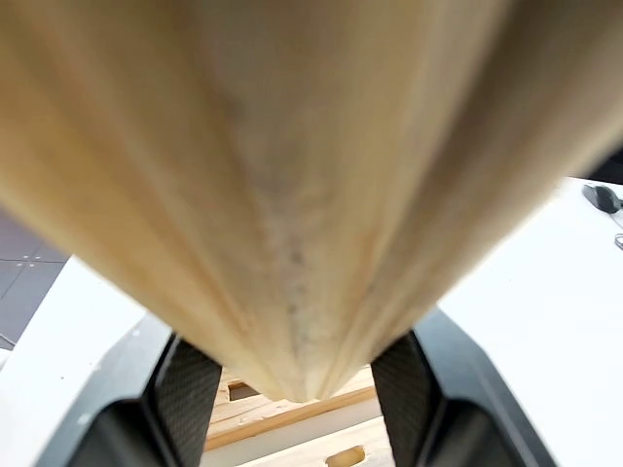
What is the distance between the camera and point (334, 357) in mm?

72 millimetres

What is the distance between the camera and point (520, 257) in mm?

452 millimetres

What is the distance between the camera and point (601, 374) in mm?

313 millimetres

What is the distance between the camera and point (548, 235) in mm?

514 millimetres

